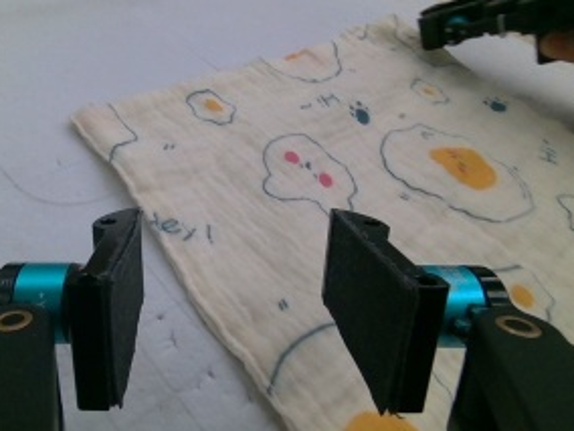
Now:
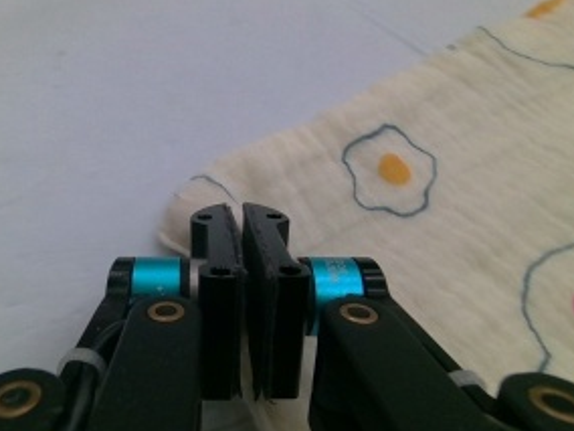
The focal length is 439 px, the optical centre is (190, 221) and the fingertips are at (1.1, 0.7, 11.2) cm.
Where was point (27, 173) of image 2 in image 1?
out of view
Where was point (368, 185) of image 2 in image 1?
[201, 110]
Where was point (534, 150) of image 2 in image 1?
[281, 108]
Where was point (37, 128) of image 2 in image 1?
out of view
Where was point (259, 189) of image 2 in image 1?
[139, 113]
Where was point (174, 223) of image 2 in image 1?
[85, 122]
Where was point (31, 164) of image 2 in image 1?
out of view
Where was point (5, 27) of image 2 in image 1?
out of view
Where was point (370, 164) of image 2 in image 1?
[201, 103]
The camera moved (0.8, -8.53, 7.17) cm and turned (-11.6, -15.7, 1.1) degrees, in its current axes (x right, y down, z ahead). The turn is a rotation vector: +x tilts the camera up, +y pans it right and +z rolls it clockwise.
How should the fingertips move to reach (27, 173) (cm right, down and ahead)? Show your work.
Same point in image 1: out of view, so can't triangulate
Depth: about 13.3 cm
Right of the camera = (x - centre x) * depth / focal length = (27 - 190) * 13.3 / 439 = -4.9 cm
Down from the camera = (y - centre y) * depth / focal length = (173 - 221) * 13.3 / 439 = -1.5 cm
Offset = (right, down, depth) - fingertips = (-4.9, -1.5, 13.3) - (1.1, 0.7, 11.2) = (-6.0, -2.2, 2.1) cm
Would the fingertips close on that exact spot? no
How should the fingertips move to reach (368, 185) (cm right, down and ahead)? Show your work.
Same point in image 1: (201, 110)
Lens distortion: small
Corrected for the turn = (201, 110) rotated by (11.6, 15.7, -1.1) degrees = (328, -1)
Shift in y = -1 - 185 = -186 px
Pixels from centre = -1 - 221 = -222 px
Depth = (focal length * move down - pixels from centre * move ahead) / shift = (439 * (-8.53) - (-222) * 7.17) / (-186) = (-3744.67 - (-1591.74)) / (-186) = -2152.93 / (-186) = 11.6 cm
Right of the camera = (x - centre x) * depth / focal length = (368 - 190) * 11.6 / 439 = 4.7 cm
Down from the camera = (y - centre y) * depth / focal length = (185 - 221) * 11.6 / 439 = -1.0 cm
Offset = (right, down, depth) - fingertips = (4.7, -1.0, 11.6) - (1.1, 0.7, 11.2) = (3.6, -1.7, 0.4) cm
Would the fingertips close on that exact spot? maybe
